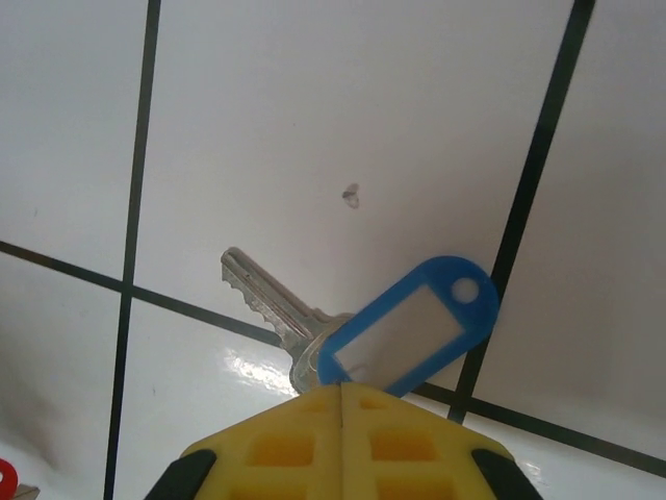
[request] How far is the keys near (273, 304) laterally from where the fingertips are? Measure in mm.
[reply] That's 18 mm left.
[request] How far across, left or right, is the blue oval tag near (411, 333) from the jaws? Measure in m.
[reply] Best guess: 0.017 m right.
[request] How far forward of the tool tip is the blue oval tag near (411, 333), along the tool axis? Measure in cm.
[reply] Estimated 1.3 cm.
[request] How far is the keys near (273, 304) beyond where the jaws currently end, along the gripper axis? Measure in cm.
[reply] 2.5 cm forward.
